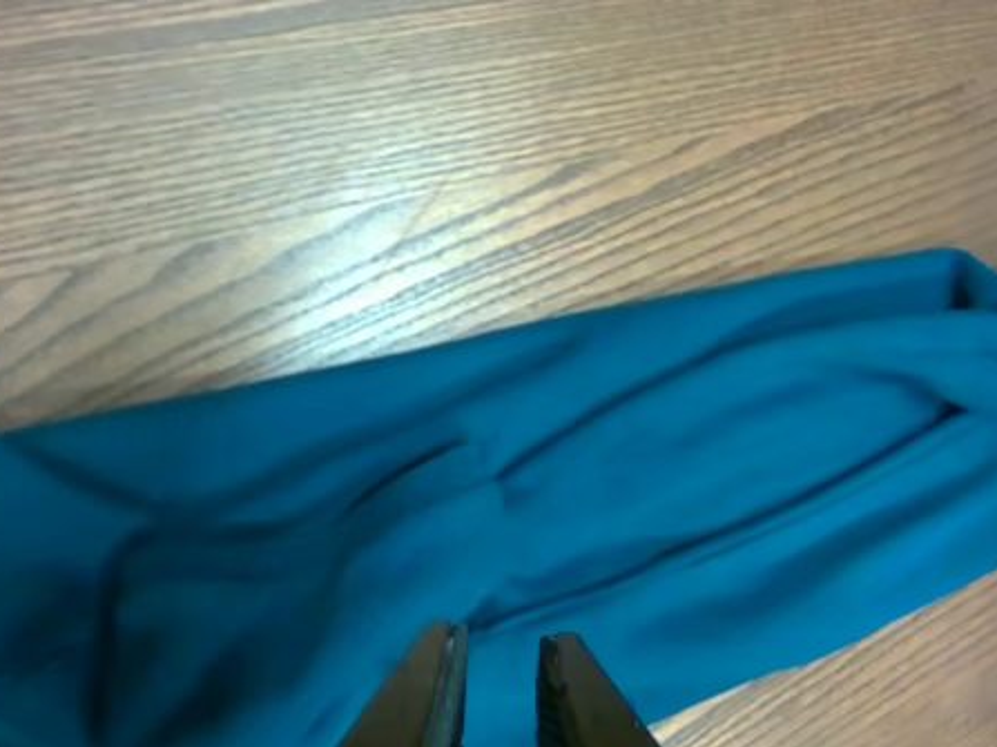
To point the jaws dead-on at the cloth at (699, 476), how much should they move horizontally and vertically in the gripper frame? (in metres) Right by 0.102 metres, then down by 0.131 metres.
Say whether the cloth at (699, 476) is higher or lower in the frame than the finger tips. Higher.
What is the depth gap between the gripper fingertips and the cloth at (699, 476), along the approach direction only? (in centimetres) Around 25.6 centimetres.
